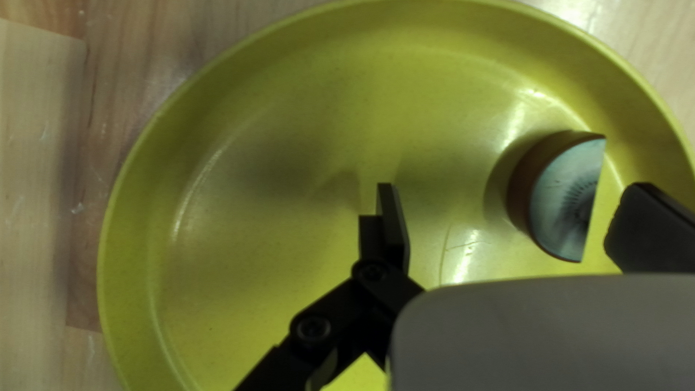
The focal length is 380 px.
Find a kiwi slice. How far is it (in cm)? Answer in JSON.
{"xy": [551, 192], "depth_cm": 14.4}
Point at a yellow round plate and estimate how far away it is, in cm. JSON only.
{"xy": [404, 92], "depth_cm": 15.5}
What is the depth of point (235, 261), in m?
0.176
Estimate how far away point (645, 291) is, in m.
0.075
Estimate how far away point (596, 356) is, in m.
0.063
